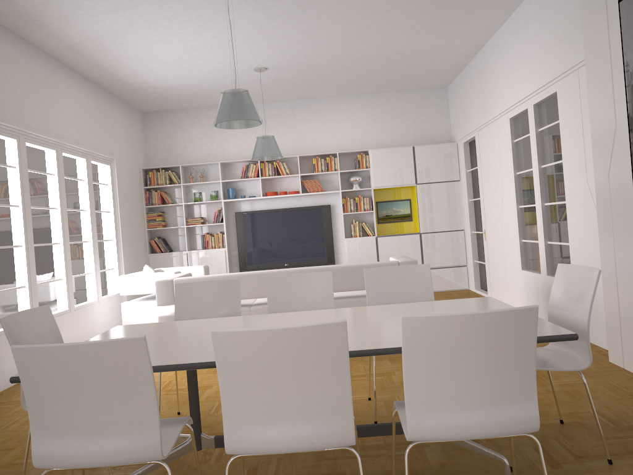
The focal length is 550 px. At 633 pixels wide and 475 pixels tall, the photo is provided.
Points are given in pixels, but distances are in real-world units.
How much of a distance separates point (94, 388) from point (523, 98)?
18.1ft

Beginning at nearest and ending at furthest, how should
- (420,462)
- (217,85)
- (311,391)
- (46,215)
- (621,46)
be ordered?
(311,391), (420,462), (621,46), (46,215), (217,85)

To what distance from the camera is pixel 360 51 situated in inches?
283

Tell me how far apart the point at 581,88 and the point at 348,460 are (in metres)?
3.76

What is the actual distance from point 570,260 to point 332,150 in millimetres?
5127

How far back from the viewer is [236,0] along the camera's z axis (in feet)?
17.4

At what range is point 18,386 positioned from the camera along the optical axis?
5090mm

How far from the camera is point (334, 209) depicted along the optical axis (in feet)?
31.3

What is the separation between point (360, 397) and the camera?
3963 millimetres

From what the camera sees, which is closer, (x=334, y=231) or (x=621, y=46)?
(x=621, y=46)

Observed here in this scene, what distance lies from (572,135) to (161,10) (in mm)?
4109

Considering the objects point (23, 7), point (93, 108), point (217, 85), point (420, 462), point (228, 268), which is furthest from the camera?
point (228, 268)

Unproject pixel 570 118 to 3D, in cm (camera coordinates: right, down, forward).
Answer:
(234, -99, 505)

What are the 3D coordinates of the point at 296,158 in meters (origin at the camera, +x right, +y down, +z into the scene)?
(-0.35, -1.17, 9.54)

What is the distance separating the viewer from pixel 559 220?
5.57 meters

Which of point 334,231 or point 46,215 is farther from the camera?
point 334,231

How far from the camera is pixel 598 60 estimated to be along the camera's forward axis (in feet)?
13.7

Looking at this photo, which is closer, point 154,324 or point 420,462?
point 420,462

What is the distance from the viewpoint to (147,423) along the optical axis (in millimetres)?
1974

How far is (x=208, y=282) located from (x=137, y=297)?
513 cm

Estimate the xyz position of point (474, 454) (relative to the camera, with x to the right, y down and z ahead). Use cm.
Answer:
(83, 120, 287)

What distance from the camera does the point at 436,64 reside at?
8.10 m

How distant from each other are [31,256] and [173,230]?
13.0 feet
